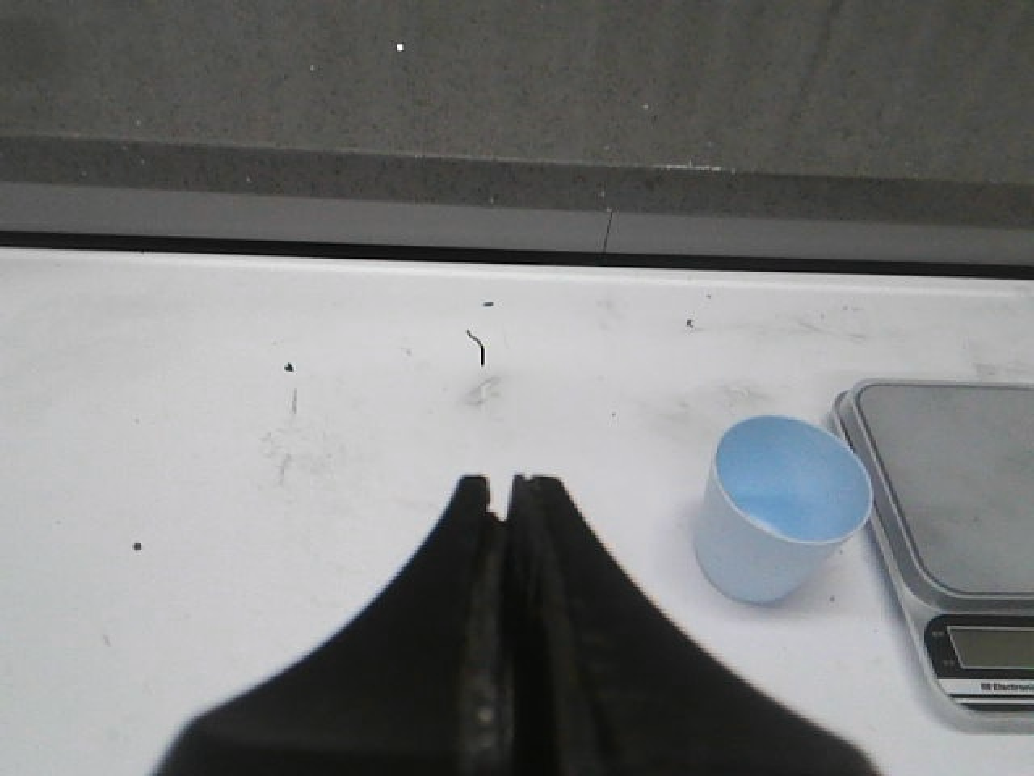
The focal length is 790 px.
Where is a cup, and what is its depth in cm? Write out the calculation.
Location: (781, 506)
Opposite edges: (701, 569), (836, 438)
Size in the image = sqrt((836 - 701)**2 + (569 - 438)**2) = 188 px
True size ~ 10.0 cm
Depth = focal length * true size / size in the image = 790 * 10.0 / 188 = 42.0 cm
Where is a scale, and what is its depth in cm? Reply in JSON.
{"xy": [952, 516], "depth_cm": 43.1}
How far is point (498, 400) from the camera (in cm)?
51.6
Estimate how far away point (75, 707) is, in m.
0.369
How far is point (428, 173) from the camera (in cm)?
54.8
